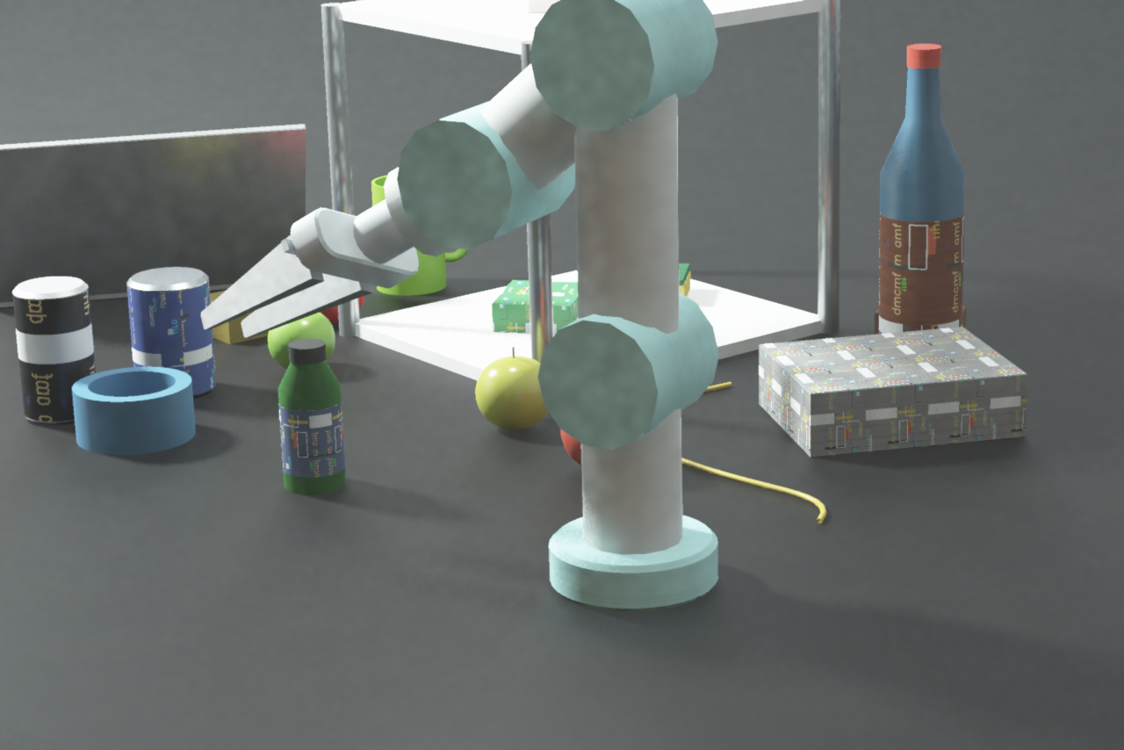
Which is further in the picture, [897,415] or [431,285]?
[431,285]

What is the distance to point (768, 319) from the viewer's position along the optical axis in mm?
2460

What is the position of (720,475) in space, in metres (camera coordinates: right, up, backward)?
(0.130, -0.082, -2.056)

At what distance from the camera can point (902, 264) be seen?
89.16 inches

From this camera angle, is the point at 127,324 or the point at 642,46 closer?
the point at 642,46

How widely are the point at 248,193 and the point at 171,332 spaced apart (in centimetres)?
34.9

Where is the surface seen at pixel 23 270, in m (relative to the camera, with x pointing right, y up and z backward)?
(-0.557, 0.109, -2.601)

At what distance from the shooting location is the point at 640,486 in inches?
70.14

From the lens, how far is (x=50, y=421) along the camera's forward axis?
7.330 feet

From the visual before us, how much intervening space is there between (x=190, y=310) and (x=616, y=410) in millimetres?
654

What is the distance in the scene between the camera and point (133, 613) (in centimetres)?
180.9

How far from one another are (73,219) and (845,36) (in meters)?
1.88

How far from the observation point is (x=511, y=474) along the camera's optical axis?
81.77 inches

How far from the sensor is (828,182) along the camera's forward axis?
2408 mm

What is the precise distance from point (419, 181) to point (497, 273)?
3.045 ft

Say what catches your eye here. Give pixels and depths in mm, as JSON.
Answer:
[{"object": "box", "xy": [891, 391], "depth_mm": 2094}]

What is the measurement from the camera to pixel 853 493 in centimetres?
201.0

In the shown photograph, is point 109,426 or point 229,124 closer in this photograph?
point 109,426
